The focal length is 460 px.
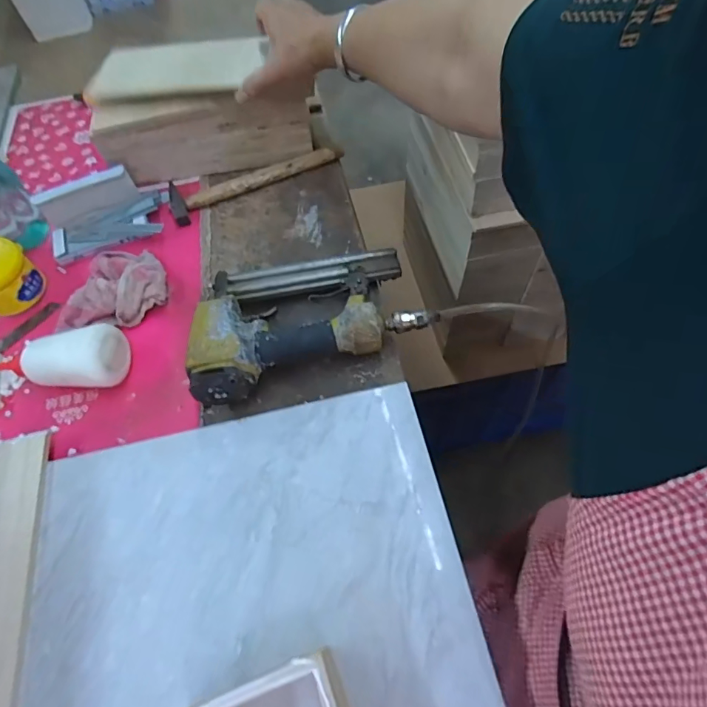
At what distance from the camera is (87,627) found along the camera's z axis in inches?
14.64

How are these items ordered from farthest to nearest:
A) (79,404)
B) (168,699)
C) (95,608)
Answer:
1. (79,404)
2. (95,608)
3. (168,699)

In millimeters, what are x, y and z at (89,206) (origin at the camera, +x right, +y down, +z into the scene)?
(-362, -201, 625)

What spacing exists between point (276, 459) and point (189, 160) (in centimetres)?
44.8

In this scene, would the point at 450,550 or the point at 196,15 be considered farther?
the point at 196,15

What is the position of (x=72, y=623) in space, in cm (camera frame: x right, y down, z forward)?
(-23.1, 22.2, 37.5)

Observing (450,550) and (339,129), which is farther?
(339,129)

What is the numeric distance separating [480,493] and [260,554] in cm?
71.1

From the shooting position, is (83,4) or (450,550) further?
(83,4)

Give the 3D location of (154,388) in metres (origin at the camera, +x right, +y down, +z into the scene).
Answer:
(-0.217, 0.038, 0.497)

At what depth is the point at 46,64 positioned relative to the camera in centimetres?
87.2

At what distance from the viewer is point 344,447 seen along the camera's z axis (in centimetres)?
42.9

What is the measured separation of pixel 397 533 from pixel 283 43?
0.498 metres

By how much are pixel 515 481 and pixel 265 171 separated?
797 millimetres

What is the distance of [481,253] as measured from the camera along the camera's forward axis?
1.857ft

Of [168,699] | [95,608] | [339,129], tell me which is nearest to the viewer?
[168,699]

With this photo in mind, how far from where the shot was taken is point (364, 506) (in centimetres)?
40.2

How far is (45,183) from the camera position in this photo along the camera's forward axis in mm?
682

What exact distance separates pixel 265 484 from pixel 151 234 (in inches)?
14.57

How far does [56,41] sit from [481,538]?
1.288 meters

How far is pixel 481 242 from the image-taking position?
0.551m

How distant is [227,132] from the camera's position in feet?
2.001

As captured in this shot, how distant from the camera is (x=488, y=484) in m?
0.996
